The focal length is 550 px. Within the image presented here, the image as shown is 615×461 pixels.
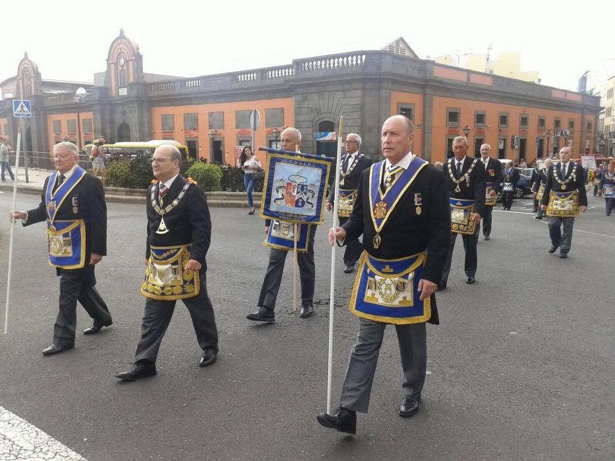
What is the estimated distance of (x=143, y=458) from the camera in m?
3.25

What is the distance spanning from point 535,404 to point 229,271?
503 cm

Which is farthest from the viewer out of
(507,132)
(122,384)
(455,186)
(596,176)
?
(507,132)

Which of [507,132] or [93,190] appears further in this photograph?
[507,132]

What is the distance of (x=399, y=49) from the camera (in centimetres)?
4344

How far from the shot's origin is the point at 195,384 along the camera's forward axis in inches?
168

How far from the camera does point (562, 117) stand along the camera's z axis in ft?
160

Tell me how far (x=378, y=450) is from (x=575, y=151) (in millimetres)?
54580

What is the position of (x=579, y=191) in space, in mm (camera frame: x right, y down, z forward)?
(4753, -685, 9641)

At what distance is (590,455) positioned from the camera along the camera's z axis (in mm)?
3270

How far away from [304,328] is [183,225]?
1.83 metres

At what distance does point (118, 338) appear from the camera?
5.30m

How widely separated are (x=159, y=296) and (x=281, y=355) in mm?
1204

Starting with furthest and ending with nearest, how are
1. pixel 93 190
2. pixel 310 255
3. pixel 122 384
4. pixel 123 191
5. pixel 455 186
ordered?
pixel 123 191 → pixel 455 186 → pixel 310 255 → pixel 93 190 → pixel 122 384

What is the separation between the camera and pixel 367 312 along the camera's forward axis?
3.61 m

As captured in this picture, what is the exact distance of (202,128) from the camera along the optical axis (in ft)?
125

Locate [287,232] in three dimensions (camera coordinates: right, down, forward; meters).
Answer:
(-0.21, 0.02, 5.89)

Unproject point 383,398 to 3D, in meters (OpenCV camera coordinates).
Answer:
(0.55, 1.23, 4.04)

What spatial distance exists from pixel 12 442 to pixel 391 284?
101 inches

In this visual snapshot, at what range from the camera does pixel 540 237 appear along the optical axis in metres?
11.6

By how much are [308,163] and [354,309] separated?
2.69 meters

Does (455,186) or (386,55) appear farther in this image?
(386,55)

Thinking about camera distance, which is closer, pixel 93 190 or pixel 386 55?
pixel 93 190
